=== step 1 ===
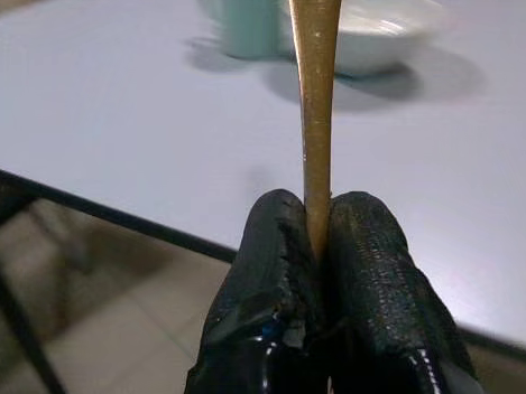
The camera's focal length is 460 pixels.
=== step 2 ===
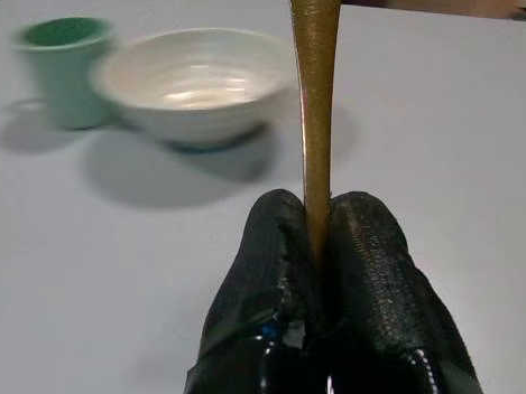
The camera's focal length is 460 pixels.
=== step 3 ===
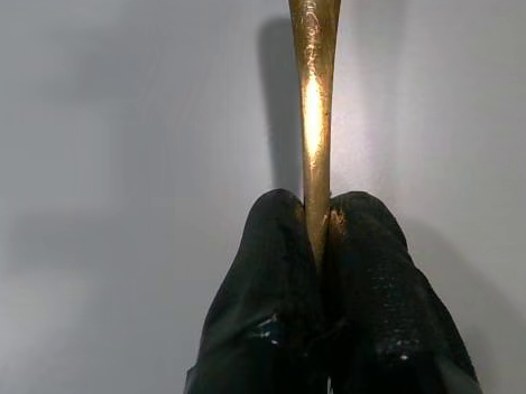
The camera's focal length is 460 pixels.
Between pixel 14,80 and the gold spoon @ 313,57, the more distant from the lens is pixel 14,80.
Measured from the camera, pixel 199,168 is 5in away.
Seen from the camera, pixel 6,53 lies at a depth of 5in.
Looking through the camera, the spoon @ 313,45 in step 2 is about 4in away.
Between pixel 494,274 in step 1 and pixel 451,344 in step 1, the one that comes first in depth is pixel 451,344 in step 1.
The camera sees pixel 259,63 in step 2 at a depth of 15in.
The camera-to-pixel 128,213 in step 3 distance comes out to 5in.
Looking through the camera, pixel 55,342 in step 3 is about 5in away.
